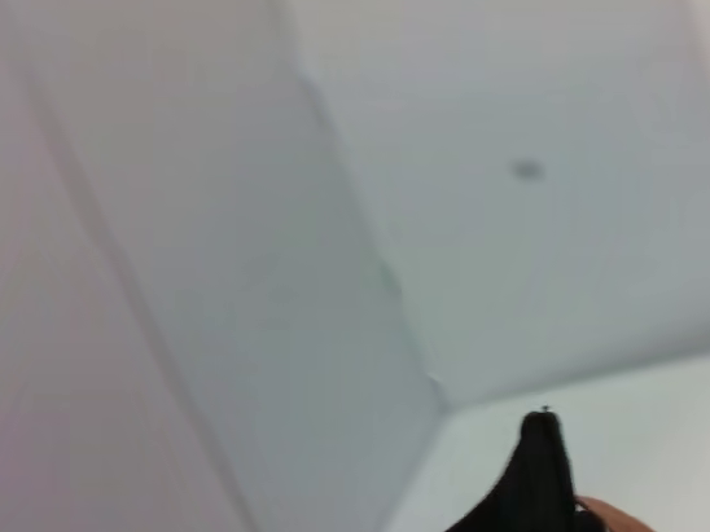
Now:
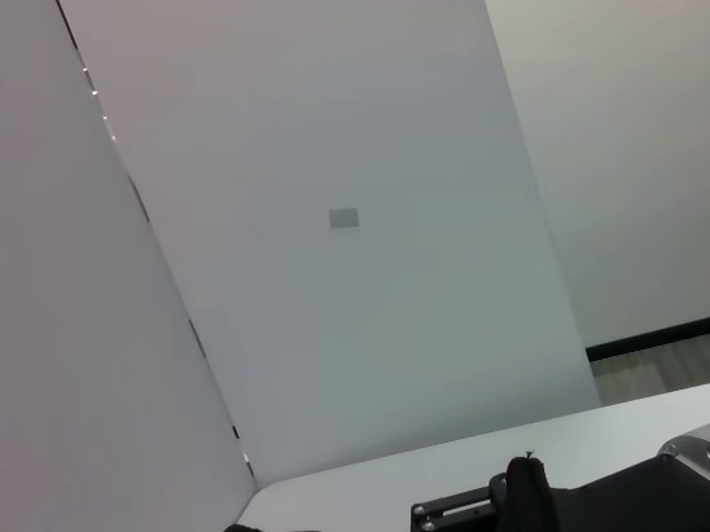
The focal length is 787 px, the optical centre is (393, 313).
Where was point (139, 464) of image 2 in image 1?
[356, 395]
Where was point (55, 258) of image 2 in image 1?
[282, 224]
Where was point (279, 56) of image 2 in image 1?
[460, 20]
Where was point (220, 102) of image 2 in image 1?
[407, 69]
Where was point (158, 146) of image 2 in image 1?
[353, 114]
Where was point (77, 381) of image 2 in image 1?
[306, 328]
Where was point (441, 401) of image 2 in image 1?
[619, 336]
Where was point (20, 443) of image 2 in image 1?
[273, 381]
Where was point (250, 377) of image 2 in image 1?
[439, 316]
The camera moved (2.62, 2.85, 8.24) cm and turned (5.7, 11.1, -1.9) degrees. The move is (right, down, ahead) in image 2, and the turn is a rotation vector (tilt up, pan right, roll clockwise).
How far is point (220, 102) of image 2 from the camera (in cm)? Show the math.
In image 1: (407, 69)
Lens distortion: small
Corrected for the turn = (407, 69) rotated by (-5.7, -11.1, 1.9) degrees = (261, 148)
Disparity in y = 148 − 102 = 46 px
Pixels from centre = 148 − 313 = -165 px
Depth = (focal length × move down − pixels from centre × move ahead) / disparity = (787 × 2.85 − (-165) × 8.24) / 46 = (2242.95 − (-1359.6)) / 46 = 3602.55 / 46 = 78.3 cm
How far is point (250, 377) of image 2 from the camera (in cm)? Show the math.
In image 1: (439, 316)
Lens distortion: small
Corrected for the turn = (439, 316) rotated by (-5.7, -11.1, 1.9) degrees = (284, 394)
Disparity in x = 284 − 250 = 34 px
Pixels from centre = 284 − 393 = -109 px
Depth = (focal length × move right − pixels from centre × move ahead) / disparity = (787 × 2.62 − (-109) × 8.24) / 34 = (2061.94 − (-898.16)) / 34 = 2960.1 / 34 = 87.1 cm
